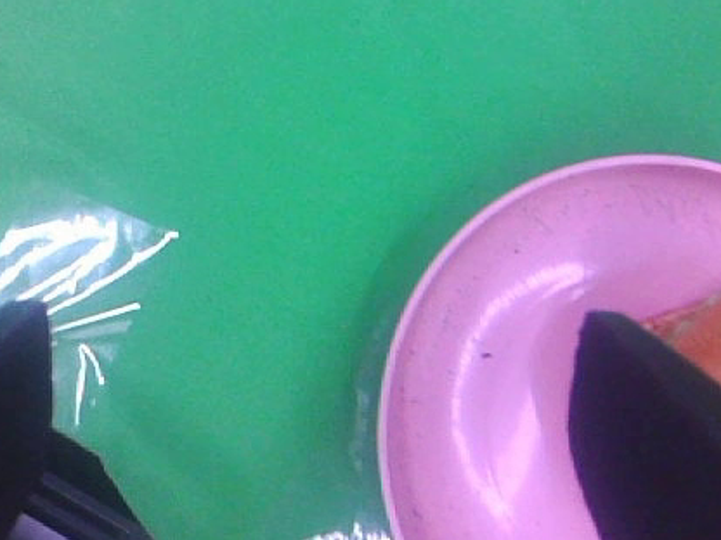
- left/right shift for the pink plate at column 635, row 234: 129 mm to the right
